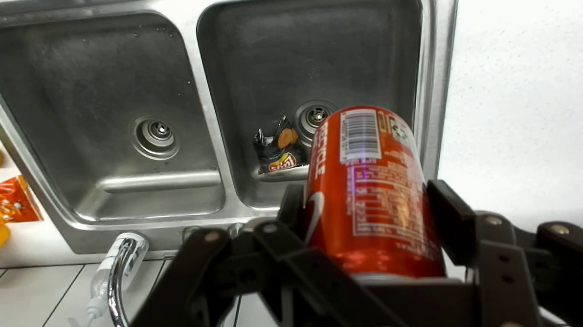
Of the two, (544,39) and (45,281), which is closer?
(544,39)

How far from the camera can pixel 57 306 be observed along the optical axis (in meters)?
0.788

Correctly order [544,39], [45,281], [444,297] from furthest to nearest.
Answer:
1. [45,281]
2. [544,39]
3. [444,297]

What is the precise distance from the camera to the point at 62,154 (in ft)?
2.582

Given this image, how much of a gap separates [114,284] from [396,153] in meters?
0.498

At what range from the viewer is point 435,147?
2.175 feet

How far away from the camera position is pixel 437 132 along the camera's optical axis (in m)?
0.648

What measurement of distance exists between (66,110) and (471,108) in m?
0.818

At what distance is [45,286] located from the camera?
840mm

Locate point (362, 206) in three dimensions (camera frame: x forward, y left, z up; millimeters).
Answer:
(130, -26, -16)

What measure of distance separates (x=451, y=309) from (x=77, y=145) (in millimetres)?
913

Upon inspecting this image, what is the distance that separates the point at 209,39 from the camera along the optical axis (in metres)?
0.624

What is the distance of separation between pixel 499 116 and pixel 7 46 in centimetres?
88.9

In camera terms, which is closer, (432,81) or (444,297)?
(444,297)

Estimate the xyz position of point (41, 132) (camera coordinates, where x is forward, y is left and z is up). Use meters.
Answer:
(0.733, 0.506, 0.062)

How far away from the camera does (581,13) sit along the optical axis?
1.730ft

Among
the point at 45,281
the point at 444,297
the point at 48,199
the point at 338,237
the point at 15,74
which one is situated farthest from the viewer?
the point at 45,281

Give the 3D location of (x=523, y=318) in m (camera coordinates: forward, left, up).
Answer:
(0.073, -0.048, -0.032)

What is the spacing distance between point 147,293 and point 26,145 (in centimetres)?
38.8

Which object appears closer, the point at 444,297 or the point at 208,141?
the point at 444,297

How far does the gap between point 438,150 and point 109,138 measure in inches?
28.37

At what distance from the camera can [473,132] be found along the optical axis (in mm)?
646

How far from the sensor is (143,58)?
0.730 meters
